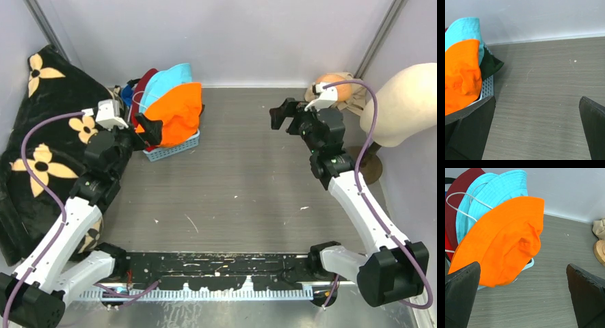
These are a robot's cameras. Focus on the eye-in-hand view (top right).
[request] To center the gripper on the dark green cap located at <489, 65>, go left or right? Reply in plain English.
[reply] I'd say left.
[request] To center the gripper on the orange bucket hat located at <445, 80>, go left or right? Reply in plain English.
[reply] I'd say left.
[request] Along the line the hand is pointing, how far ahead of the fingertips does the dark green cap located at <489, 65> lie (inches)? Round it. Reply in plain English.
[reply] Approximately 10 inches.
